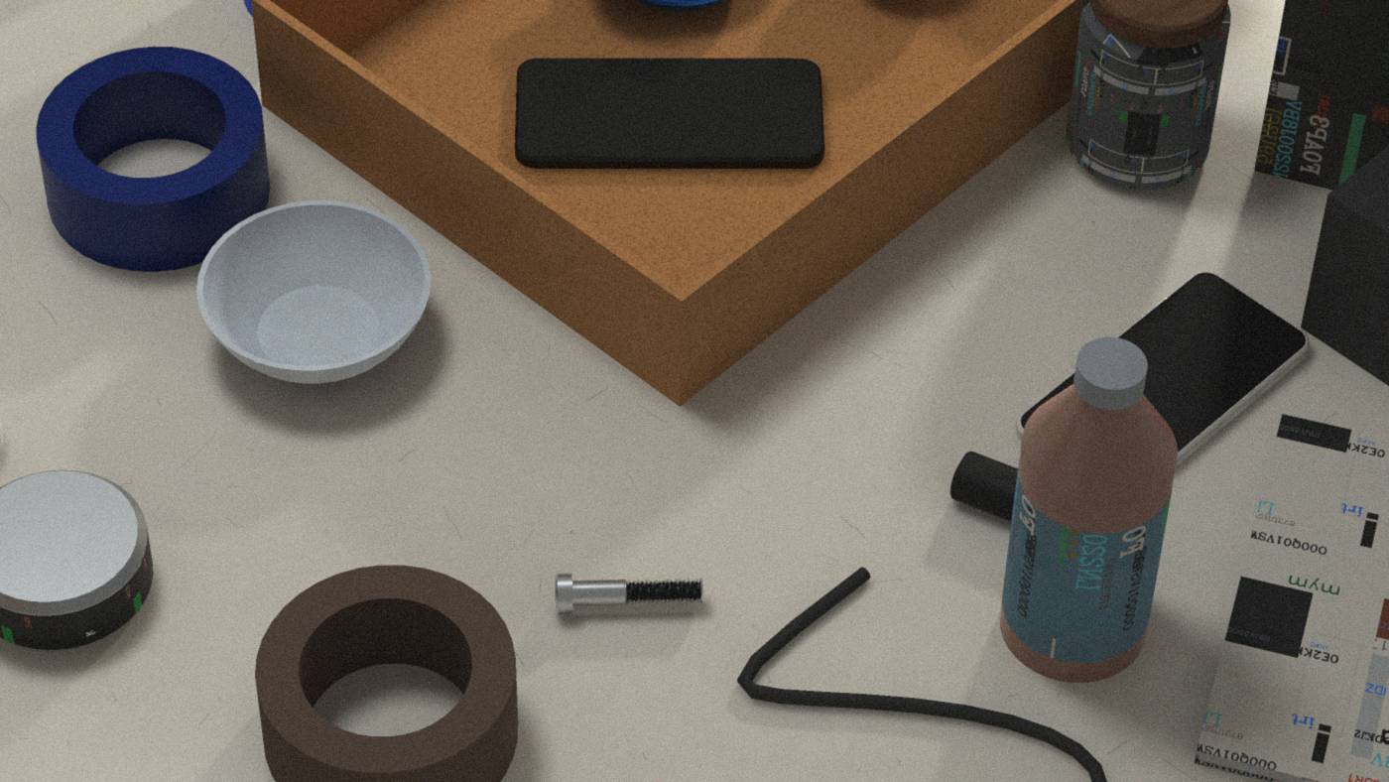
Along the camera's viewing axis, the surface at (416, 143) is 1.79 metres out.
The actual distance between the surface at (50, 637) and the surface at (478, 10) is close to 0.47 metres.
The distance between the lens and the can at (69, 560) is 1.64 metres.
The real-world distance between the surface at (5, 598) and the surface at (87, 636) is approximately 0.04 metres.
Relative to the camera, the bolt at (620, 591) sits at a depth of 1.66 metres.
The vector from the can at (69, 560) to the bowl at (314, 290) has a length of 0.22 metres.
